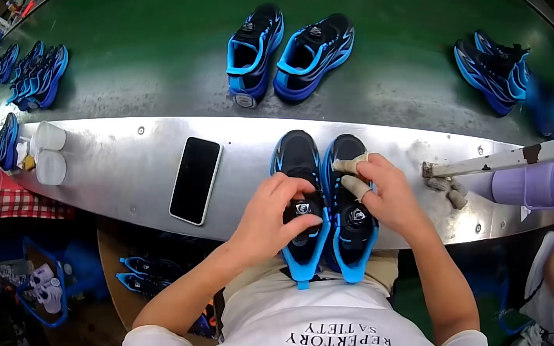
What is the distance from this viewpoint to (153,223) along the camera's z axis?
44.4cm

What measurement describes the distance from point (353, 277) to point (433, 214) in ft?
0.78

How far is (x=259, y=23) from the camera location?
0.39 m

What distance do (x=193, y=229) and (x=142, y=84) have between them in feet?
1.19

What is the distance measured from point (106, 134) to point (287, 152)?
17.15 inches

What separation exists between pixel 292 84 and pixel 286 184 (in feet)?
0.68

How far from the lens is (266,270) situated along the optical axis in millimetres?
437

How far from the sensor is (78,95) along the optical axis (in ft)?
1.68

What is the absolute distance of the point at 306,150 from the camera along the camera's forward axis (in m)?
0.38

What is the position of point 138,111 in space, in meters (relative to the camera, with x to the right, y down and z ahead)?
(-0.325, -0.142, 0.487)

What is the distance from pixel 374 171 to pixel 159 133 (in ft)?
1.36

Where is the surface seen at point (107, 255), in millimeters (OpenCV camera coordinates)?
(-578, 300, 646)

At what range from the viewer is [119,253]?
696 millimetres

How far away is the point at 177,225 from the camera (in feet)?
1.44

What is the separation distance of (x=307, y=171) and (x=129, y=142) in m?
0.39

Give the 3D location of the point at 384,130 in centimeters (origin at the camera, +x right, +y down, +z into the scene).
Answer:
(41.7, -15.7, 85.7)

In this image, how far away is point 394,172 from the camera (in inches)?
10.85

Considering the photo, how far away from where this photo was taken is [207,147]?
0.43 metres
